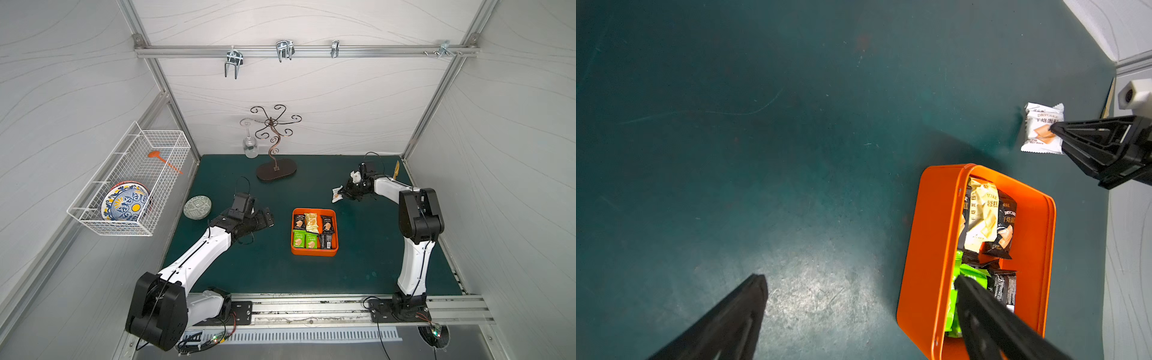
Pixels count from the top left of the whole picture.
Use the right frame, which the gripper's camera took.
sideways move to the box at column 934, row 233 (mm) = right 72
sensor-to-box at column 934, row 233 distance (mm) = 199
